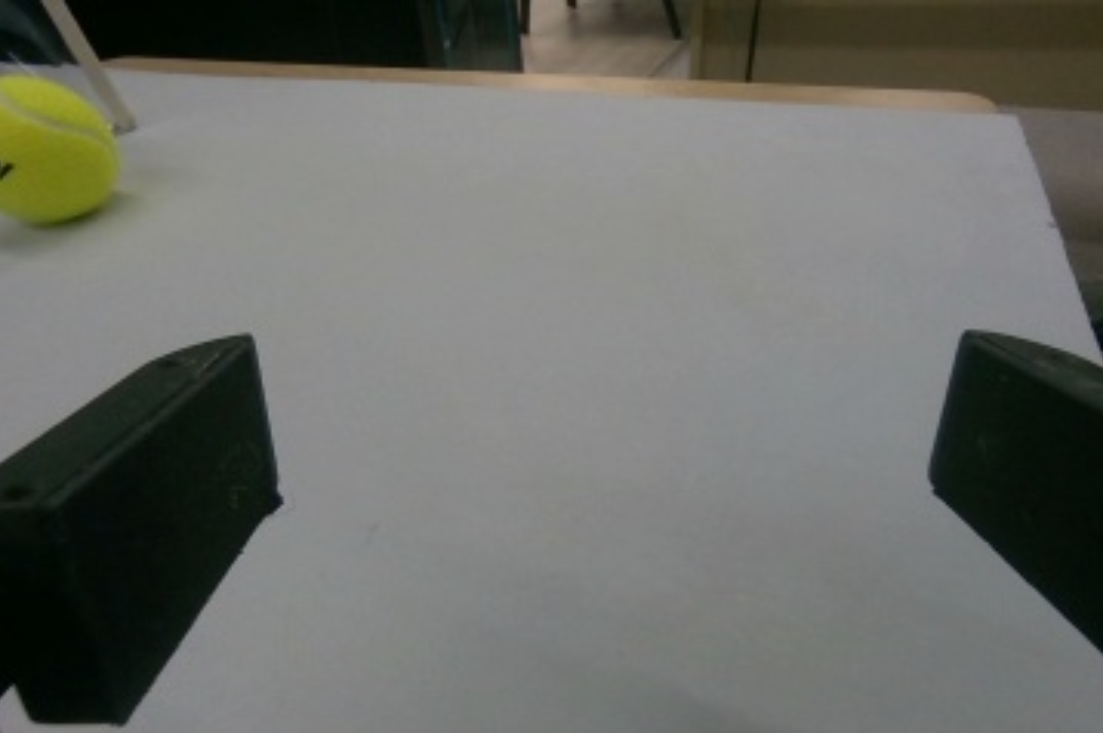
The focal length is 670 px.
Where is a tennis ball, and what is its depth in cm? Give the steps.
Pixel: (29, 149)
Edge pixels: (1, 207), (60, 88)
Span in the image = sqrt((60 - 1)^2 + (207 - 88)^2) = 133 px
True span ≈ 6.1 cm
Depth = focal length * true span / span in the image = 670 * 6.1 / 133 = 30.7 cm
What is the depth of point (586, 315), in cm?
23.4
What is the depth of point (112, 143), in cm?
32.7
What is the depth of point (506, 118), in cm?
39.4
